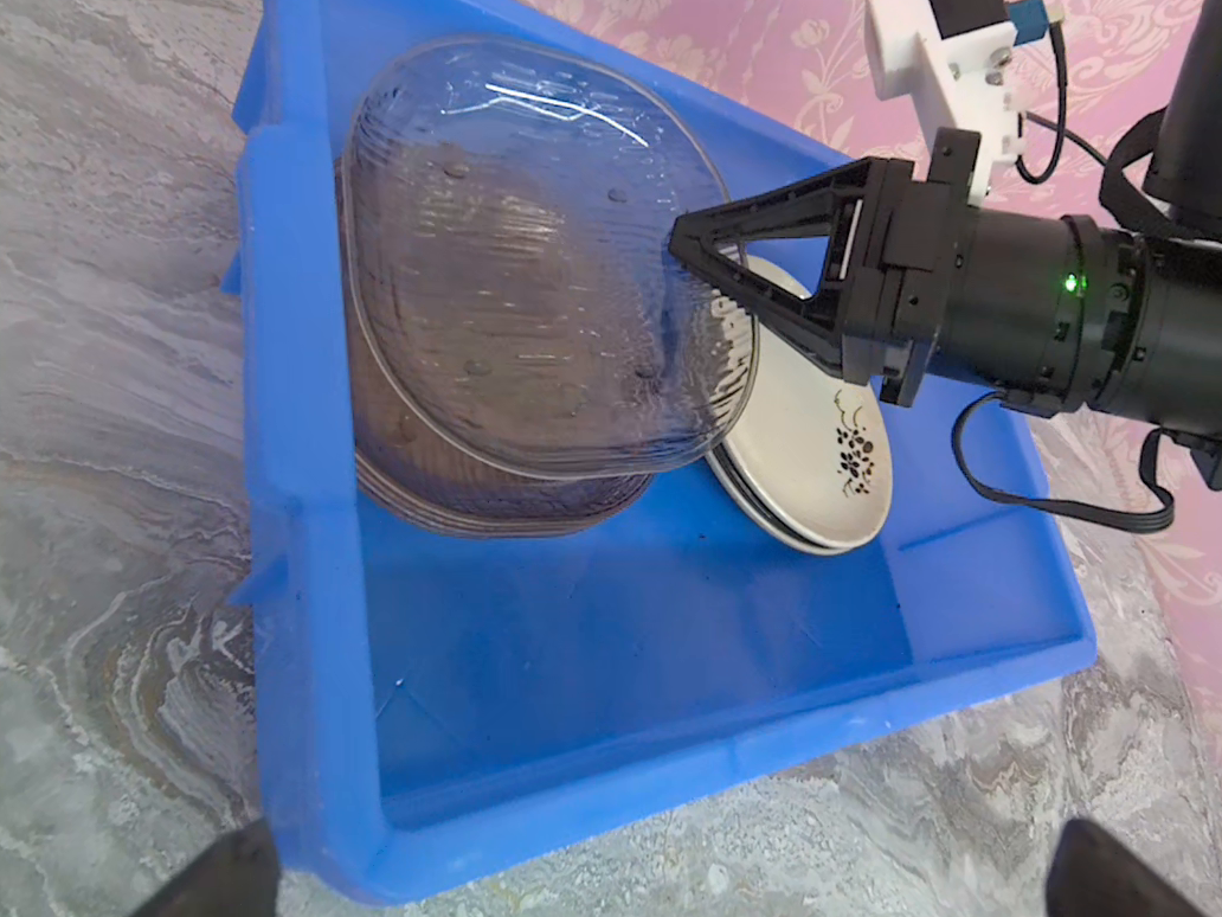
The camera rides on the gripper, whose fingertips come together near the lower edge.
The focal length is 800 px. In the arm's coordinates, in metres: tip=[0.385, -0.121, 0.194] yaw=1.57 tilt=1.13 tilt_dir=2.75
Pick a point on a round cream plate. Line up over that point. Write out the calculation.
Round cream plate: pixel (809, 449)
Going straight down, the gripper lands at: (372, 887)
Offset right in the picture: about 0.233 m
Offset up in the picture: about 0.192 m
Picture right, in the arm's axes = (cos(yaw), sin(yaw)) = (cos(1.57), sin(1.57)) = (0.001, 1.000)
Picture up, in the arm's axes = (-sin(yaw), cos(yaw)) = (-1.000, 0.001)
Move = offset right * picture right + offset up * picture up = 0.233 * (0.001, 1.000) + 0.192 * (-1.000, 0.001) = (-0.192, 0.233) m
Goal = tip + move = (0.385, -0.121) + (-0.192, 0.233) = (0.193, 0.112) m
Distance to move = sqrt((-0.192)^2 + 0.233^2) = 0.302 m
Lined up before moving (within 0.02 m)? 0.302 >= 0.02, so no
